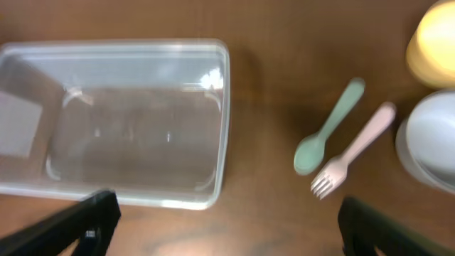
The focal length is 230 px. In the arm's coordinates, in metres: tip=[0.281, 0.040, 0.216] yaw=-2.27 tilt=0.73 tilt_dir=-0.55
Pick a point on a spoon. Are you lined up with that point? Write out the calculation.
Spoon: pixel (308, 156)
Spot straight below the gripper: (248, 200)
Error right in the image ≈ 0.082 m
Error up in the image ≈ 0.057 m
Image right, in the arm's axes = (cos(yaw), sin(yaw)) = (cos(-2.27), sin(-2.27)) = (-0.644, -0.765)
Image up, in the arm's axes = (-sin(yaw), cos(yaw)) = (0.765, -0.644)
Move = error right * image right + error up * image up = 0.082 * (-0.644, -0.765) + 0.057 * (0.765, -0.644) = (-0.009, -0.099) m
Target = tip + move = (0.281, 0.040) + (-0.009, -0.099) = (0.272, -0.059) m
Length of the move = sqrt((-0.009)^2 + (-0.099)^2) = 0.099 m
Lined up (within 0.02 m)? 0.099 >= 0.02, so no
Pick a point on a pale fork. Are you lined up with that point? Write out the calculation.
Pale fork: pixel (330, 177)
Spot straight below the gripper: (248, 200)
Error right in the image ≈ 0.108 m
Error up in the image ≈ 0.030 m
Image right, in the arm's axes = (cos(yaw), sin(yaw)) = (cos(-2.27), sin(-2.27)) = (-0.644, -0.765)
Image up, in the arm's axes = (-sin(yaw), cos(yaw)) = (0.765, -0.644)
Move = error right * image right + error up * image up = 0.108 * (-0.644, -0.765) + 0.030 * (0.765, -0.644) = (-0.047, -0.102) m
Target = tip + move = (0.281, 0.040) + (-0.047, -0.102) = (0.234, -0.062) m
Length of the move = sqrt((-0.047)^2 + (-0.102)^2) = 0.112 m
Lined up (within 0.02 m)? 0.112 >= 0.02, so no
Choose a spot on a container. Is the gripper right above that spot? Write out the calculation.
Container: pixel (114, 105)
Spot straight below the gripper: (248, 200)
Error right in the image ≈ -0.212 m
Error up in the image ≈ 0.145 m
Image right, in the arm's axes = (cos(yaw), sin(yaw)) = (cos(-2.27), sin(-2.27)) = (-0.644, -0.765)
Image up, in the arm's axes = (-sin(yaw), cos(yaw)) = (0.765, -0.644)
Move = error right * image right + error up * image up = -0.212 * (-0.644, -0.765) + 0.145 * (0.765, -0.644) = (0.247, 0.069) m
Target = tip + move = (0.281, 0.040) + (0.247, 0.069) = (0.528, 0.109) m
Length of the move = sqrt(0.247^2 + 0.069^2) = 0.256 m
Lined up (within 0.02 m)? 0.256 >= 0.02, so no
